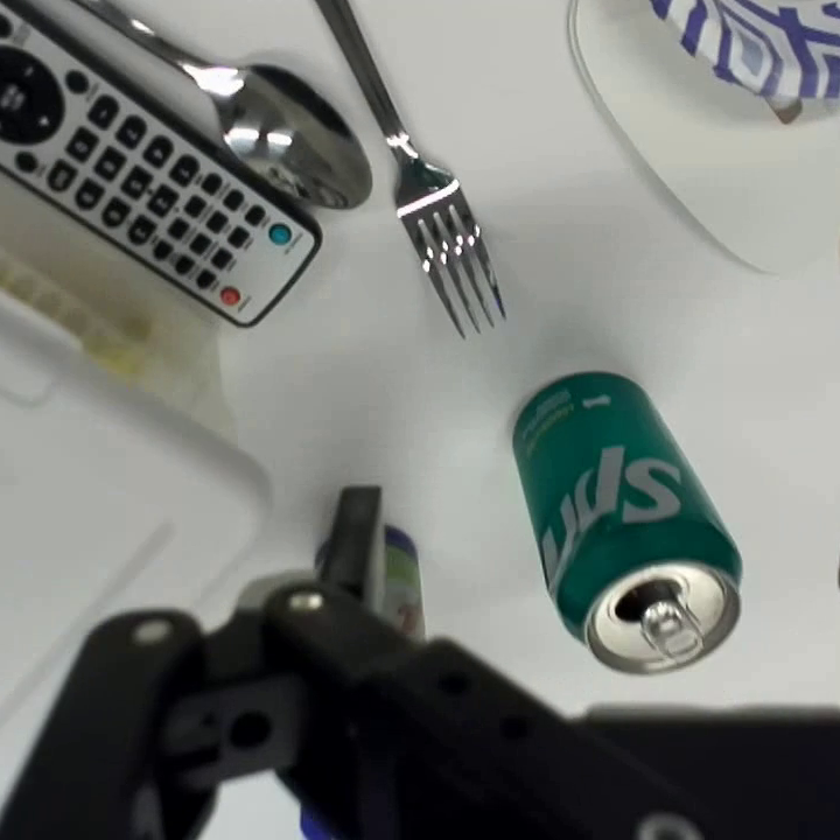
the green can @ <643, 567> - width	6.4 centimeters.
